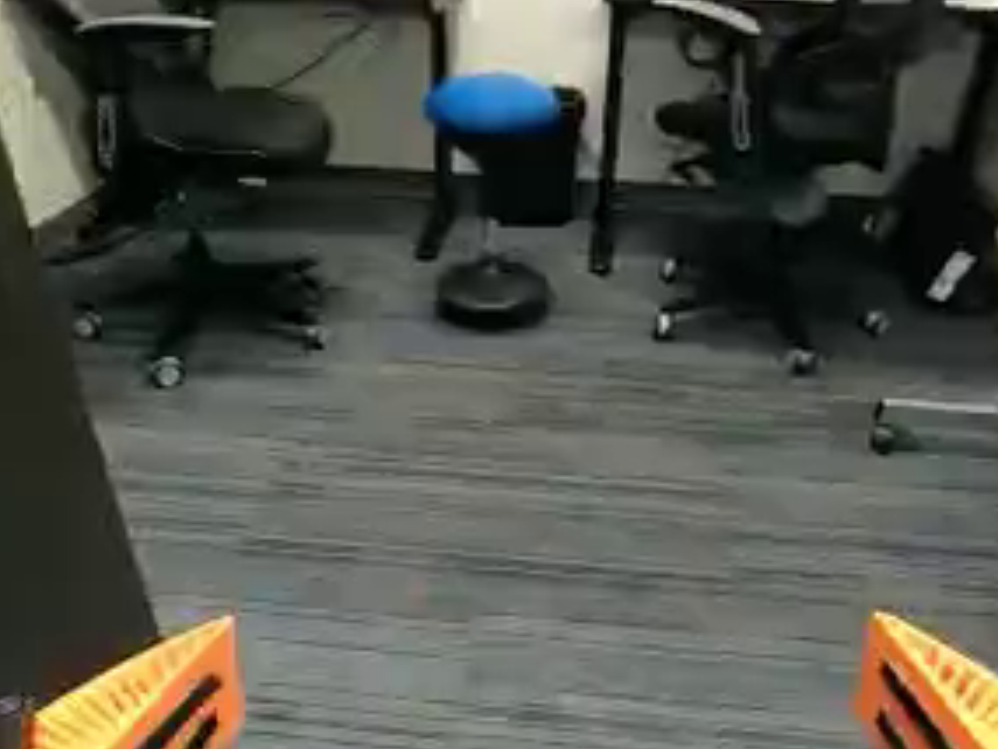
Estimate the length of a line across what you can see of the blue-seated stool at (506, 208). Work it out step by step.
Real size ≈ 61.5 cm
Edges: (506, 75), (506, 327)
Apparent size = 327 − 75 = 252 px
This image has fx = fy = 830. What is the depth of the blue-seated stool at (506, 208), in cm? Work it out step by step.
Distance = focal length × real size / apparent size = 830 × 61.5 / 252 = 202.6 cm
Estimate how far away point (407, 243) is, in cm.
275.4
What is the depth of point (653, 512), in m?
1.635
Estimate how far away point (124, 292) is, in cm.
230.9
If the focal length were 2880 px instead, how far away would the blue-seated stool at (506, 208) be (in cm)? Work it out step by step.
Distance = focal length × real size / apparent size = 2880 × 61.5 / 252 = 702.9 cm
